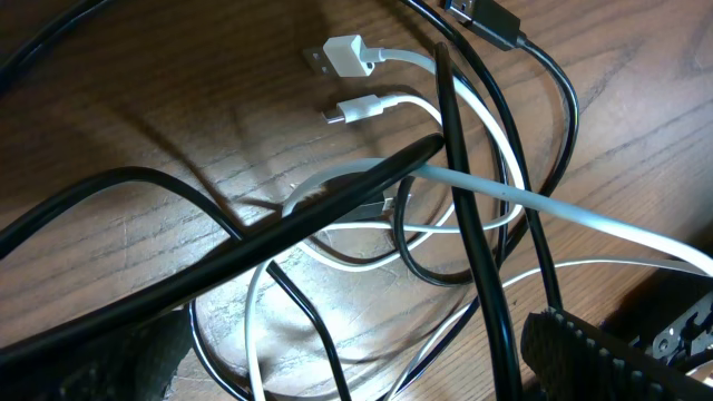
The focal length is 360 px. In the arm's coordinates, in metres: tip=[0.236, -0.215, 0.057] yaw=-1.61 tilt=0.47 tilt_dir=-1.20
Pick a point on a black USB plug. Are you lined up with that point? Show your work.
Black USB plug: pixel (484, 16)
Spot straight below the gripper: (291, 240)
Offset right in the image ≈ 0.082 m
Offset up in the image ≈ 0.092 m
Image right, in the arm's axes = (cos(yaw), sin(yaw)) = (cos(-1.61), sin(-1.61)) = (-0.039, -0.999)
Image up, in the arm's axes = (-sin(yaw), cos(yaw)) = (0.999, -0.039)
Move = offset right × image right + offset up × image up = 0.082 × (-0.039, -0.999) + 0.092 × (0.999, -0.039) = (0.089, -0.086) m
New position = tip + move = (0.236, -0.215) + (0.089, -0.086) = (0.325, -0.301) m
Distance to move = √(0.089² + (-0.086)²) = 0.124 m
Lined up (within 0.02 m)? 0.124 ≥ 0.02, so no
